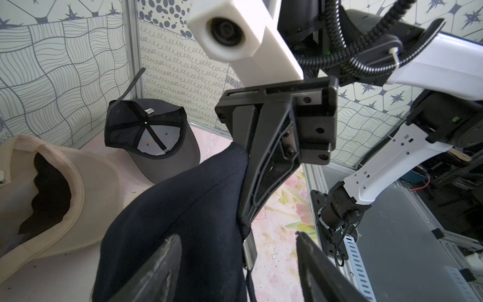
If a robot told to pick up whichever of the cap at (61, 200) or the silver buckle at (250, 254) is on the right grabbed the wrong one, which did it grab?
the cap
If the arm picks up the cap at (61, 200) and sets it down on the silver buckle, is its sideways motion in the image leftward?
no
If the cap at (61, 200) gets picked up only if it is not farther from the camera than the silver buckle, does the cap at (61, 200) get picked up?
no
